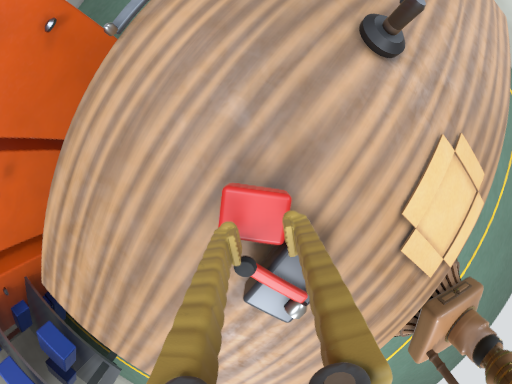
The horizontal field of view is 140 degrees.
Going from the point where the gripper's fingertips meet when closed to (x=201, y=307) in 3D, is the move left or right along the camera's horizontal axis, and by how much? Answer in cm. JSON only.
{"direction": "left", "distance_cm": 3.4}

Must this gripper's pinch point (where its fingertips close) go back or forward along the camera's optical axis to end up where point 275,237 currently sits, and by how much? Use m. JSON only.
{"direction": "forward", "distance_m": 0.035}

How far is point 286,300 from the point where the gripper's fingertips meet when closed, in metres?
0.12

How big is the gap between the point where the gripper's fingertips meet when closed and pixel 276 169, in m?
0.11

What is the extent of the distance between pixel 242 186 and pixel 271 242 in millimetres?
82

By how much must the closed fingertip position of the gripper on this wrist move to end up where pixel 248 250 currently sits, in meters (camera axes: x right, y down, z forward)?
(-0.018, 0.044, 0.091)

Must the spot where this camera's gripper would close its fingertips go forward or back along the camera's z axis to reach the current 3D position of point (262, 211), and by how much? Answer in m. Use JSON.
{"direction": "forward", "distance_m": 0.030}

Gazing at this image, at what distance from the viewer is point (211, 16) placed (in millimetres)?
264

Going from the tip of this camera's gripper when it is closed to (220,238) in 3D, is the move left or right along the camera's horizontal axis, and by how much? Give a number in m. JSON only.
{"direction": "left", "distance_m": 0.041}

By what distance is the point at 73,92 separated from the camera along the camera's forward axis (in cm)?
75.7

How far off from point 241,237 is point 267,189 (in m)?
0.07

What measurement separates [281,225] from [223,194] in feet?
0.27

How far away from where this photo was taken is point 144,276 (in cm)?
33.5

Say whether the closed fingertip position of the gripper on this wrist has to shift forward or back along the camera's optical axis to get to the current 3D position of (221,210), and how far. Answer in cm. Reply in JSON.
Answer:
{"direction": "forward", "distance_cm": 3.3}

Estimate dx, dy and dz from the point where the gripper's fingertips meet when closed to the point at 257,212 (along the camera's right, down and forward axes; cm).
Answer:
(-0.5, -2.2, 3.0)

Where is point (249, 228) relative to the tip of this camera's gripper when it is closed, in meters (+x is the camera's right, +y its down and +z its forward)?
(-0.015, -0.001, 0.034)

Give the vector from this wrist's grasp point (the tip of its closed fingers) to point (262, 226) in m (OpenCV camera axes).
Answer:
(0.002, -0.004, 0.033)

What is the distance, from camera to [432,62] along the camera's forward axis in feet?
0.84

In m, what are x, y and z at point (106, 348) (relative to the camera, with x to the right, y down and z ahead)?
(-1.672, 1.750, 1.434)

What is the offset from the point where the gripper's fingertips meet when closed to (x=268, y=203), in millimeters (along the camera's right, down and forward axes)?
(9, -34, 28)
